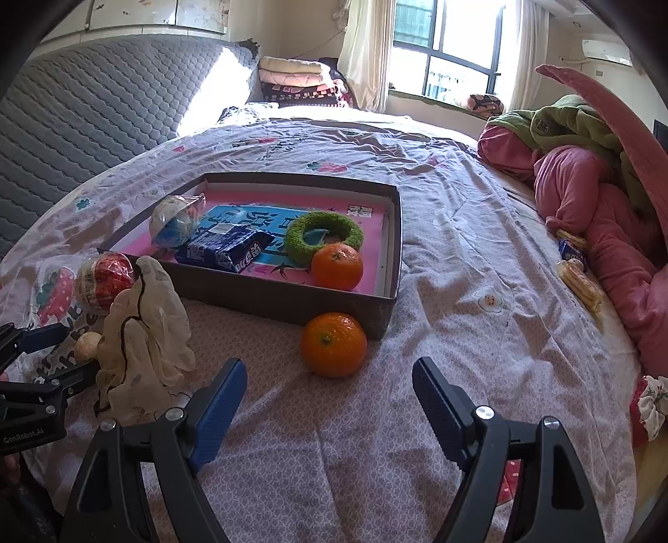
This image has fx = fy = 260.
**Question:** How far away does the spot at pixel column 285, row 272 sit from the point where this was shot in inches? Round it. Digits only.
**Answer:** 8

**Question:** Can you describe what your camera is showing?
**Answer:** Your gripper is over a bed with a patterned sheet, where a dark-rimmed tray holds a fruit, a green ring and wrapped packets, with another fruit, a cream scrunched cloth item and a pink blanket nearby and a bright window behind.

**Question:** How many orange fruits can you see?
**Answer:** Two

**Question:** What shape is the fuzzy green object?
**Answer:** A ring

